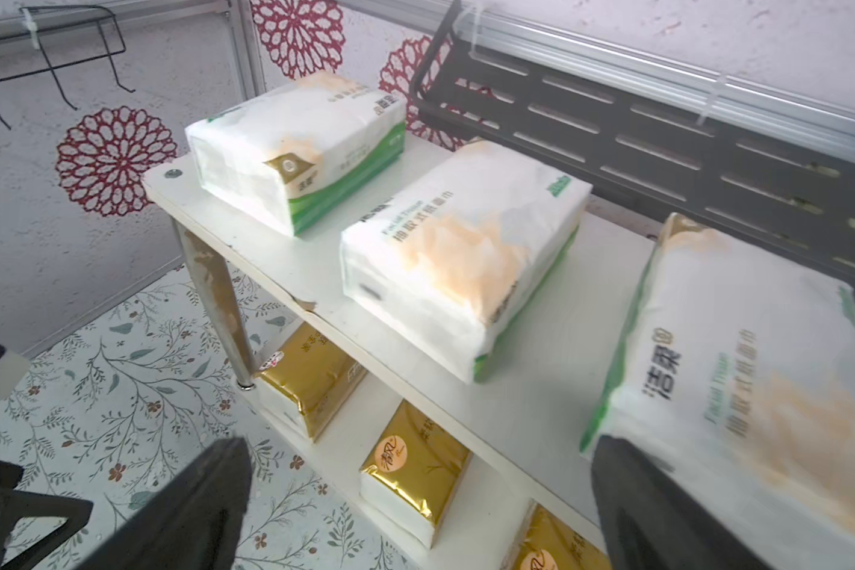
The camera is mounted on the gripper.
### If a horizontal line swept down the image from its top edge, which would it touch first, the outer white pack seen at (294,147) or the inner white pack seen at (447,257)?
the outer white pack

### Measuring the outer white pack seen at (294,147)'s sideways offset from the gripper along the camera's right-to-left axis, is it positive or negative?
positive

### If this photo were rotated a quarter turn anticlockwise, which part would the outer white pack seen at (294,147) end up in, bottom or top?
bottom

